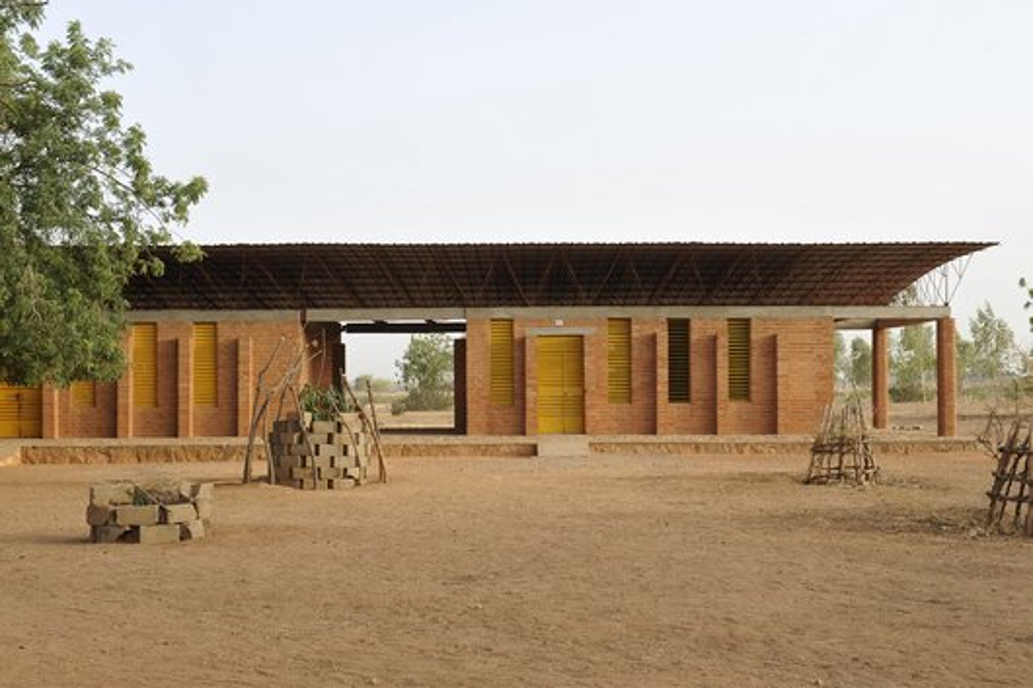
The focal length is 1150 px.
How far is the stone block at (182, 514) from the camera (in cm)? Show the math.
Endpoints: (163, 515), (197, 512)
Actual size ≈ 38.8 cm
Apparent size = √((197 − 163)² + (515 − 512)²) = 34 px
Depth = focal length × actual size ÷ apparent size = 1150 × 38.8 ÷ 34 = 1312.4 cm
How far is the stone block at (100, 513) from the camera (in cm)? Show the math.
Endpoints: (85, 515), (112, 515)
Actual size ≈ 30.8 cm
Apparent size = 112 − 85 = 27 px
Depth = focal length × actual size ÷ apparent size = 1150 × 30.8 ÷ 27 = 1311.9 cm
